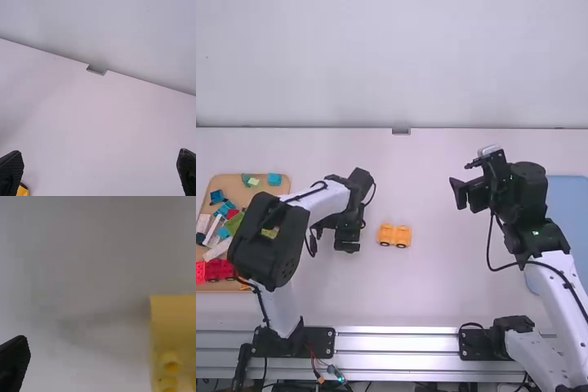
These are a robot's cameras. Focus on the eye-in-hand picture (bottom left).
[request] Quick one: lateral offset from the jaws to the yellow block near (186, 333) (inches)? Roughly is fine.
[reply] 1 inch right
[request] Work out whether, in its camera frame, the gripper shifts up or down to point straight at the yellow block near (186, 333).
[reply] up
